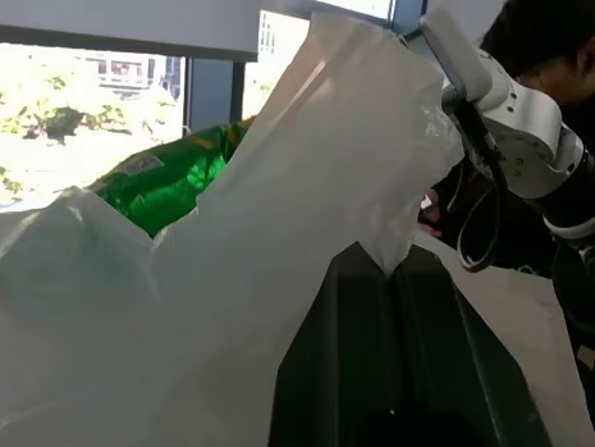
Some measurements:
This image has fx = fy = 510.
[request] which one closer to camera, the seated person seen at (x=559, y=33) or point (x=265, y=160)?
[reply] point (x=265, y=160)
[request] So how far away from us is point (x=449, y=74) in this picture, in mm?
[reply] 276 mm
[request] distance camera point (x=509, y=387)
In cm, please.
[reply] 6.1 cm
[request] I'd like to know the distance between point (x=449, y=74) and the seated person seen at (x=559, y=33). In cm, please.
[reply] 70.1 cm
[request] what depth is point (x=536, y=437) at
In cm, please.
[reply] 5.7 cm
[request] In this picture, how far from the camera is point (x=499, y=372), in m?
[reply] 0.062 m
